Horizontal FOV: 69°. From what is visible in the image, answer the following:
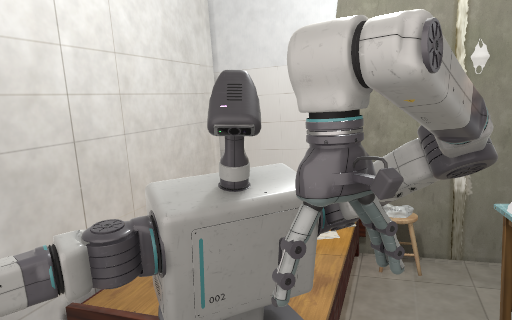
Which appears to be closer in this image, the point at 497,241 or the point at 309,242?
the point at 309,242

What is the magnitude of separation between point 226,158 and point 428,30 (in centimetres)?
49.8

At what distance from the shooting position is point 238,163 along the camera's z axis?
2.455 ft

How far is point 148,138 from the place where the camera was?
2585mm

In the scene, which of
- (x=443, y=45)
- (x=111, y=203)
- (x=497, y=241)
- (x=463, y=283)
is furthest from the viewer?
(x=497, y=241)

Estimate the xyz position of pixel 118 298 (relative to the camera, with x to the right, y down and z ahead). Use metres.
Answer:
(-0.736, 0.741, 1.996)

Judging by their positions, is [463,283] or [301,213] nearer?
[301,213]

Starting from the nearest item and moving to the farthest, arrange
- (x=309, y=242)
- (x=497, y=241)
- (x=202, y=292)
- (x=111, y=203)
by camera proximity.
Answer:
(x=202, y=292) < (x=309, y=242) < (x=111, y=203) < (x=497, y=241)

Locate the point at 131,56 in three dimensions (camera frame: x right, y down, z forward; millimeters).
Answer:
(-809, -673, 2426)

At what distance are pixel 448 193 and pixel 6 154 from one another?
2.999 metres

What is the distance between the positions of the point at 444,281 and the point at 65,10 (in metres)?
3.017

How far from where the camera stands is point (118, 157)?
2.302 metres

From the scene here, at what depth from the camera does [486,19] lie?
8.953 ft

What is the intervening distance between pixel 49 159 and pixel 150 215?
1.359 meters

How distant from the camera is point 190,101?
3.122 meters

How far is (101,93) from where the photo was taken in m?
2.174

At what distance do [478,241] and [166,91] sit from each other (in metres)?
2.727

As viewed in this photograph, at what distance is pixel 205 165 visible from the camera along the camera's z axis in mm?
3358

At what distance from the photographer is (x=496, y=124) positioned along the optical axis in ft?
9.245

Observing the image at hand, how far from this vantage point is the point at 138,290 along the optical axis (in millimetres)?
2069

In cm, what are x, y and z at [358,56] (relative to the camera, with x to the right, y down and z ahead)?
(9.2, -9.3, 33.4)

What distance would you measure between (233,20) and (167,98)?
42.74 inches

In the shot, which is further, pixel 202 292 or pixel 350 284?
pixel 350 284
